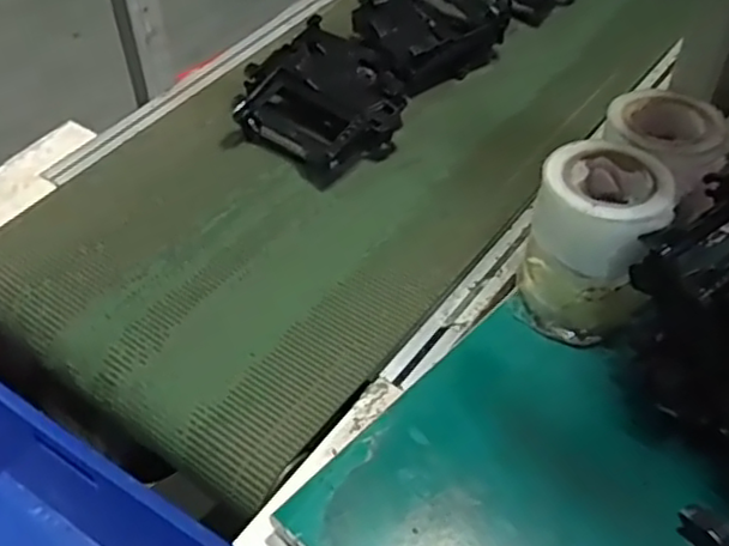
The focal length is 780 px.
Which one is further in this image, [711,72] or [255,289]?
[255,289]

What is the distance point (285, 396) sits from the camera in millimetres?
755

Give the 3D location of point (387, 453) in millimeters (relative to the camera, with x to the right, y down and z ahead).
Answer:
(21, 160, 687)

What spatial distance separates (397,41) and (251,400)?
54.5cm

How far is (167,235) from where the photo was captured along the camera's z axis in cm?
90.7

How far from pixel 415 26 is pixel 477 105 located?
182 millimetres

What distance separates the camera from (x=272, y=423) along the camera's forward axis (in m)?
0.740

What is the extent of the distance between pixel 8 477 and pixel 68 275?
0.508 meters

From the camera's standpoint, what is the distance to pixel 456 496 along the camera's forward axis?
662 mm

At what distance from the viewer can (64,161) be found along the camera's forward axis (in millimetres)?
1023

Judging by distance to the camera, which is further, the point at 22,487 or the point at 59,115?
the point at 59,115

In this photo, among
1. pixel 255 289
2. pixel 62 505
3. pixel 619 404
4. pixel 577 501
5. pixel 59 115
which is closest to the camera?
pixel 577 501

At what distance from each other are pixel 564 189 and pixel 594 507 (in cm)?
27.4

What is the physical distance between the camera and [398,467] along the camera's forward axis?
0.678 metres

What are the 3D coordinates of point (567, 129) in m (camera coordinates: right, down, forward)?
(0.246, -0.174, 0.939)

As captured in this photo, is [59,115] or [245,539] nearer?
[245,539]

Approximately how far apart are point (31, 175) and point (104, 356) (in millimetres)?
339

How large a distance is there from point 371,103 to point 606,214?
383 millimetres

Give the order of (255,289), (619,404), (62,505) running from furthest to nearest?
(62,505) > (255,289) > (619,404)

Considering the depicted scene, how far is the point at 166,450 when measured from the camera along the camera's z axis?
0.759 m

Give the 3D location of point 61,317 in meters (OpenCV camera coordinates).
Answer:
(-0.329, 0.049, 0.843)

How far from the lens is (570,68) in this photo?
42.03 inches

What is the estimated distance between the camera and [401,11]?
107.6 cm
